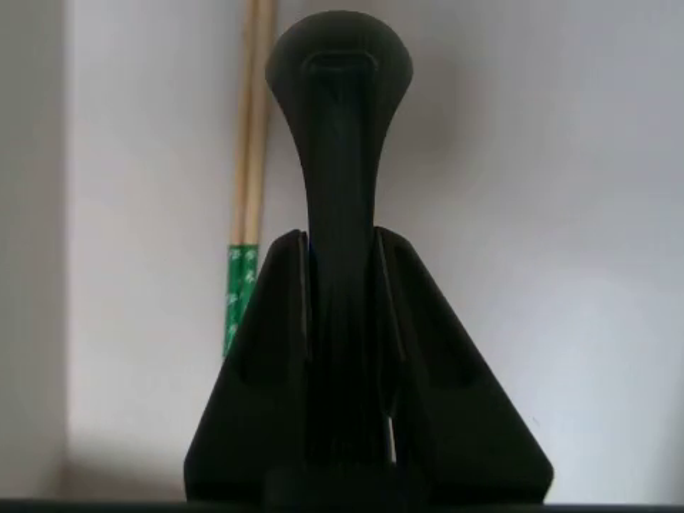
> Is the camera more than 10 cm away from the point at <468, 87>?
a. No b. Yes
b
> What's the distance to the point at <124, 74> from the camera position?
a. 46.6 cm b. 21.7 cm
b
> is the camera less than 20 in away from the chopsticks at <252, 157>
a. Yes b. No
a
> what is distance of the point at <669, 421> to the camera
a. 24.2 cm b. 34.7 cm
a
